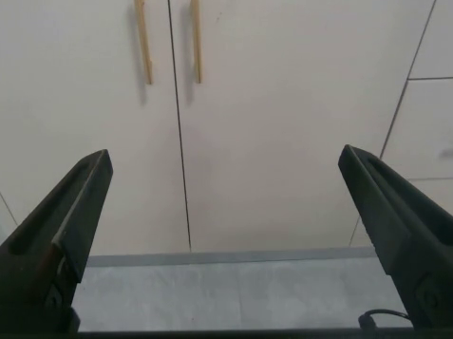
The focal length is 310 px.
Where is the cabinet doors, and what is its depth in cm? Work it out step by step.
Position in the image: (281, 111)
Edge pixels: (182, 124), (388, 124)
Span in the image = 388 - 182 = 206 px
Physical span ~ 39.0 cm
Depth = focal length * physical span / span in the image = 310 * 39.0 / 206 = 58.7 cm
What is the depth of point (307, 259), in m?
0.877
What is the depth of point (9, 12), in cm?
46.6
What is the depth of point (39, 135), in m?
0.589
